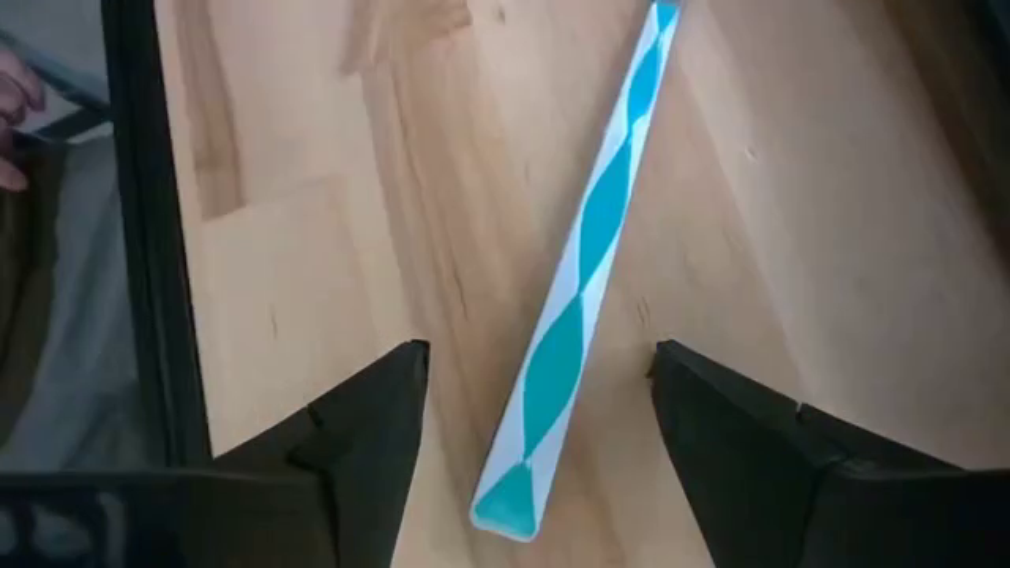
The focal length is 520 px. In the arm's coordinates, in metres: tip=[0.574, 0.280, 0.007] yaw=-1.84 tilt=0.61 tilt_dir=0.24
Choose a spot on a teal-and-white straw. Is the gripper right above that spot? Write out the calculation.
Teal-and-white straw: pixel (587, 259)
Going straight down, the gripper lands at: (551, 368)
Offset right in the image ≈ 0.008 m
Offset up in the image ≈ 0.023 m
Image right, in the arm's axes = (cos(yaw), sin(yaw)) = (cos(-1.84), sin(-1.84)) = (-0.266, -0.964)
Image up, in the arm's axes = (-sin(yaw), cos(yaw)) = (0.964, -0.266)
Move = offset right × image right + offset up × image up = 0.008 × (-0.266, -0.964) + 0.023 × (0.964, -0.266) = (0.020, -0.014) m
Goal = tip + move = (0.574, 0.280) + (0.020, -0.014) = (0.594, 0.266) m
Length of the move = √(0.020² + (-0.014)²) = 0.024 m
Lined up (within 0.02 m)? 0.024 ≥ 0.02, so no
